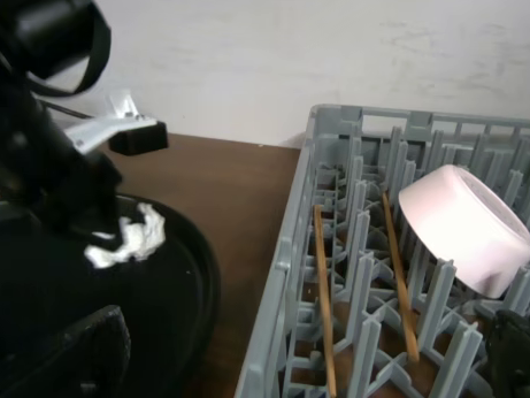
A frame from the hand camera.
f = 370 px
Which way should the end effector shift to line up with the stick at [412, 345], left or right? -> right
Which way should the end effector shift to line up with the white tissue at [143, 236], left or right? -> left
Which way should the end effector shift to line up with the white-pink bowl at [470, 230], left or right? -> right
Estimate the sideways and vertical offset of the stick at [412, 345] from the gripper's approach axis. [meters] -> right: 0.081 meters; down: 0.150 meters
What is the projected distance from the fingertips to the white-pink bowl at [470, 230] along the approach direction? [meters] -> ~0.168 meters
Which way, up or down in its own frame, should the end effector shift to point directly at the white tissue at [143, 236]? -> down
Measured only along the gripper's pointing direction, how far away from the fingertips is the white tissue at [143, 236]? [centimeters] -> ~24.6 centimeters
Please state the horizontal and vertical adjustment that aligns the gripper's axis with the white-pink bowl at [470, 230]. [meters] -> right: 0.124 meters; down: 0.071 meters
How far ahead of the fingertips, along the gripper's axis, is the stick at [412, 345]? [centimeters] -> ~13.3 centimeters
